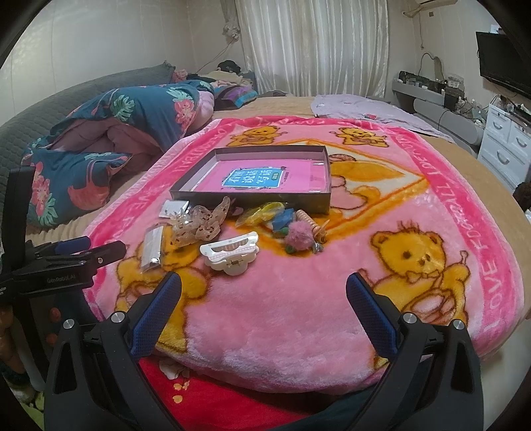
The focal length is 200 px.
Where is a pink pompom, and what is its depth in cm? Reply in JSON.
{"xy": [299, 237], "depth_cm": 25.3}
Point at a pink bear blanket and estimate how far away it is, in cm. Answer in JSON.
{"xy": [279, 327], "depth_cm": 20.2}
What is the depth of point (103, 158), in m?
0.478
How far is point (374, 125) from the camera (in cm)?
71.1
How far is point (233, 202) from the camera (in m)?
0.339
